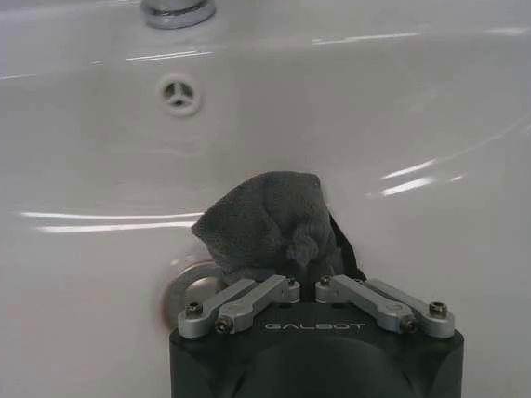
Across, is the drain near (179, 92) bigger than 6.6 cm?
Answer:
nope
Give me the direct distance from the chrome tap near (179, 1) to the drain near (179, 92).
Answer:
6.2 cm
